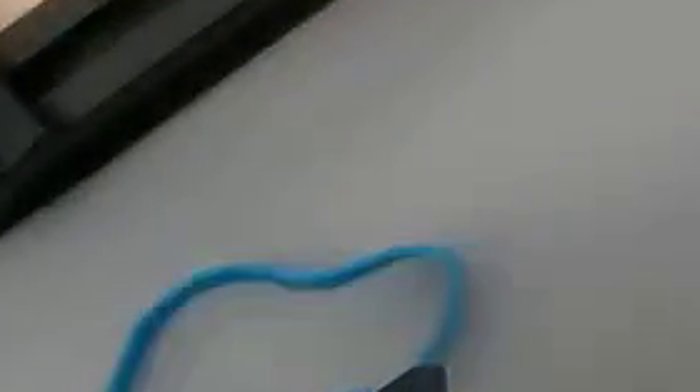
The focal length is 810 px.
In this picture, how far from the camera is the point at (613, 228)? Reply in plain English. 13.4 centimeters.
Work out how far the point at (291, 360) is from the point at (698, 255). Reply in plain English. Estimated: 7.3 centimeters.
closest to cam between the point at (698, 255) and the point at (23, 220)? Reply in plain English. The point at (698, 255), I think.
